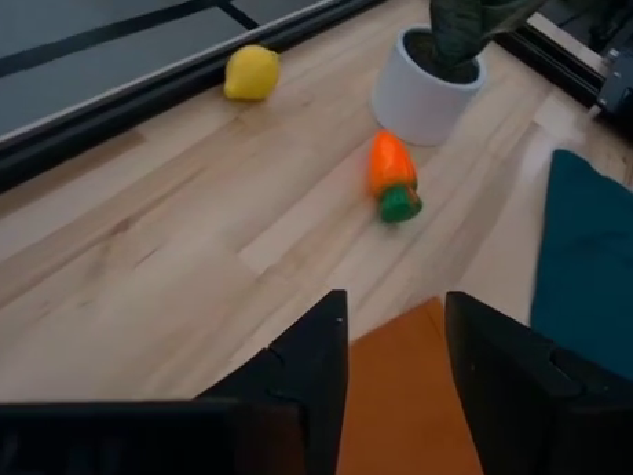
The difference in camera distance, the point at [343, 61] minus the point at [363, 351], is 0.186 m.
From where the picture was taken, the point at [70, 40] is about 1.589 m away.
In this image, the depth of the point at [500, 28] is roughly 0.347 m.
The estimated depth of the point at [508, 241] from the camera is 0.404 m.
A straight line from the point at [508, 241] to the point at [84, 134] would be 0.359 m long.
The point at [209, 304] has a depth from the camera of 0.298 m.
